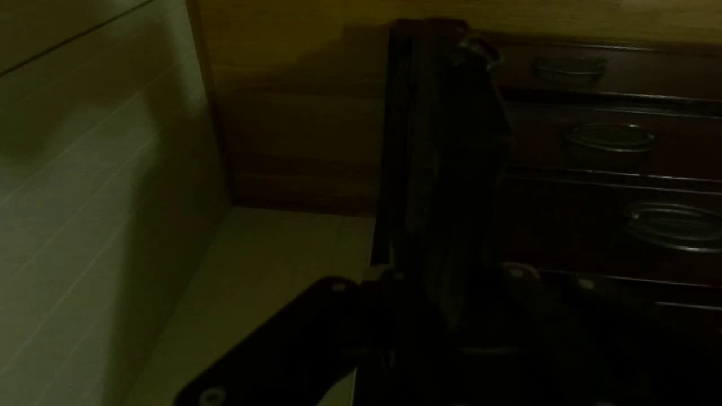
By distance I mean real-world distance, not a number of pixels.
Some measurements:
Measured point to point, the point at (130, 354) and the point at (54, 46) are fifty-five centimetres apart.
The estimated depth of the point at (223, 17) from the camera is eighty-six centimetres.
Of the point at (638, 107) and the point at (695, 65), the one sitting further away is the point at (695, 65).
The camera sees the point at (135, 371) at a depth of eighty-one centimetres.
